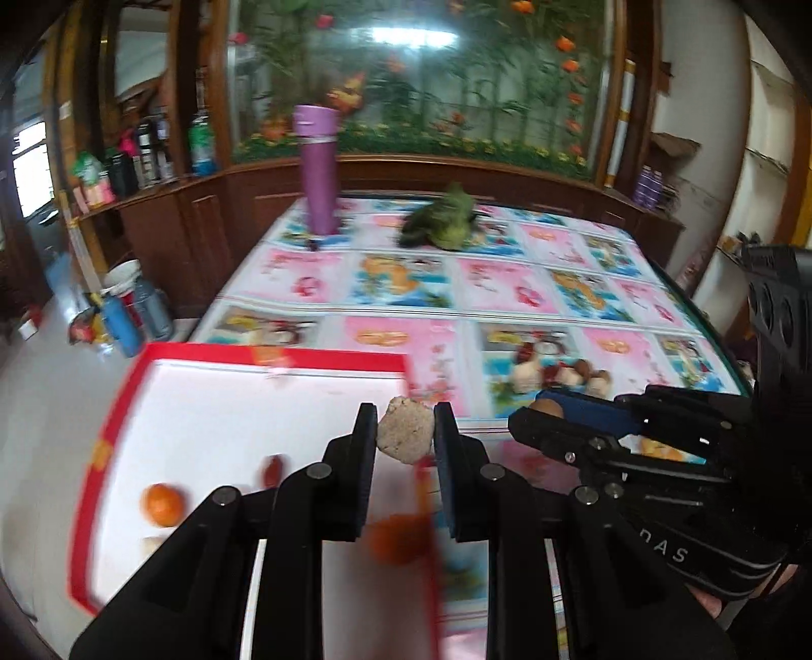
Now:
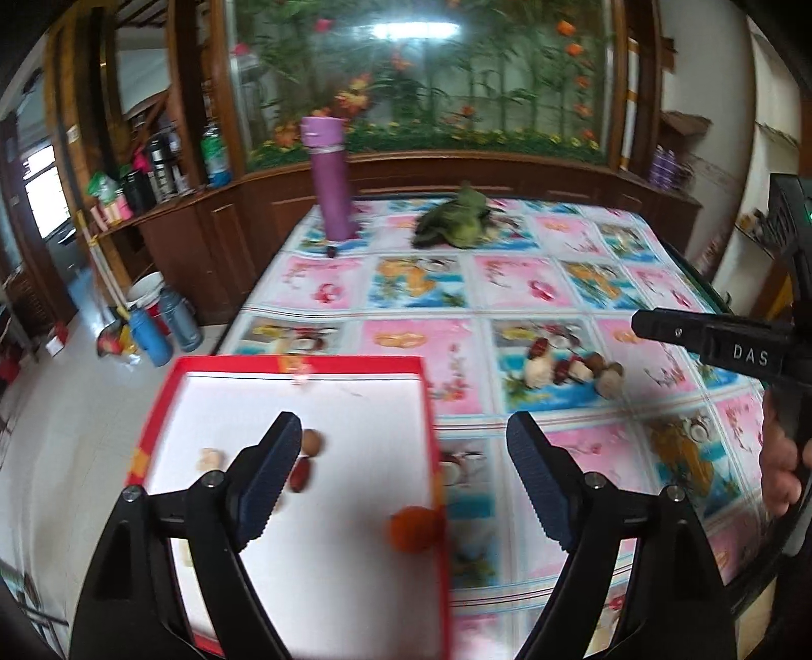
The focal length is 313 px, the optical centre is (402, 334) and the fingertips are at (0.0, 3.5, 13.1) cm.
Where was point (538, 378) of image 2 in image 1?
[524, 383]
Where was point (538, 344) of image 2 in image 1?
[524, 349]
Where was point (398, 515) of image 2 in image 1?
[383, 523]
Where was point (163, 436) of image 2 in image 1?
[127, 426]
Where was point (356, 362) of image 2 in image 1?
[335, 357]
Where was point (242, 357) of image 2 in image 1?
[216, 346]
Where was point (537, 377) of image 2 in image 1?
[523, 382]
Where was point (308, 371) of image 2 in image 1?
[284, 365]
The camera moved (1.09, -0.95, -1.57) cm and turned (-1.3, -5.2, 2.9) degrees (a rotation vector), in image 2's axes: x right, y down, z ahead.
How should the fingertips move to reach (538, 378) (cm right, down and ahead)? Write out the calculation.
In image 1: (524, 383)
Lens distortion: too large to triangulate
Depth by eye ≈ 27.4 cm
Right of the camera ≈ 12.8 cm
Down from the camera ≈ 4.1 cm
From the fingertips = (right, down, depth) − fingertips = (12.8, 4.1, 27.4) − (0.0, 3.5, 13.1) = (12.8, 0.6, 14.3) cm
Would closing now pinch that exact spot? no
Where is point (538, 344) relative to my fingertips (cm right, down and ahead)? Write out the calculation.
In image 1: (524, 349)
Lens distortion: too large to triangulate
Depth by eye ≈ 30.8 cm
Right of the camera ≈ 14.3 cm
Down from the camera ≈ 1.1 cm
From the fingertips = (right, down, depth) − fingertips = (14.3, 1.1, 30.8) − (0.0, 3.5, 13.1) = (14.3, -2.4, 17.7) cm
Would closing now pinch that exact spot? no
